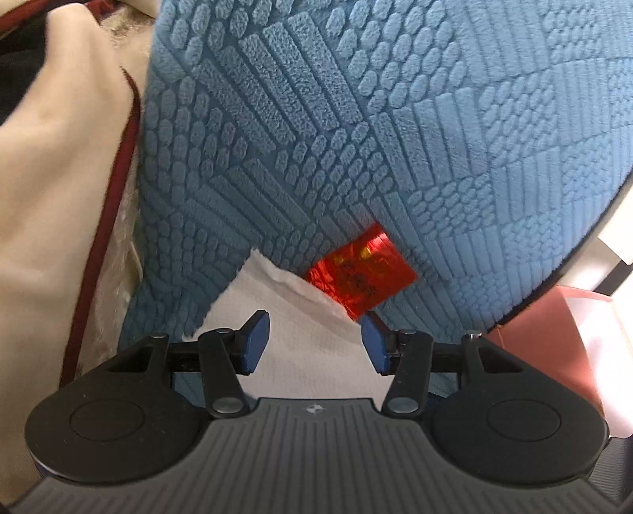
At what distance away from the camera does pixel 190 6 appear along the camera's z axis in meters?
0.09

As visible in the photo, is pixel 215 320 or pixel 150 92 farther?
pixel 215 320

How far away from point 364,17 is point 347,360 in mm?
233

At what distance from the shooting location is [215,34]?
0.10 m

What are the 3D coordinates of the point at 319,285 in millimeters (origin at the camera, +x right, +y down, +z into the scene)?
(2, 28, 229)

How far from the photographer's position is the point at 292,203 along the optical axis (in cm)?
18.3

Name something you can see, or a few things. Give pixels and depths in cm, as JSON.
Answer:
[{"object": "pink open box", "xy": [554, 348], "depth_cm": 21.2}, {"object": "white paper towel", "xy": [301, 340], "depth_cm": 22.6}, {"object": "blue quilted seat", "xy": [356, 158], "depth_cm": 16.2}, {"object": "shiny red foil packet", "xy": [362, 283], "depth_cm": 22.5}]

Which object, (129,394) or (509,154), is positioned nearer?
(129,394)

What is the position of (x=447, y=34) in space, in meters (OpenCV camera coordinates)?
(0.063, -0.102, 0.106)

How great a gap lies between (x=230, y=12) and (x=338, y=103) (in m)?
0.07

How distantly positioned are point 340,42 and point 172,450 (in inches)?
5.99

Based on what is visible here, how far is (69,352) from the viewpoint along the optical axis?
87 mm

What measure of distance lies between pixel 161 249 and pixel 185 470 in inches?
6.69

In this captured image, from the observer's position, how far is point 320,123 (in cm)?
14.2

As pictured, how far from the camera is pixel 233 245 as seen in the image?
0.20 meters

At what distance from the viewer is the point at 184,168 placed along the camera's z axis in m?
0.14

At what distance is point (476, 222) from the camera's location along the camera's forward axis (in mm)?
201

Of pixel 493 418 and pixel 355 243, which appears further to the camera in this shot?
pixel 355 243
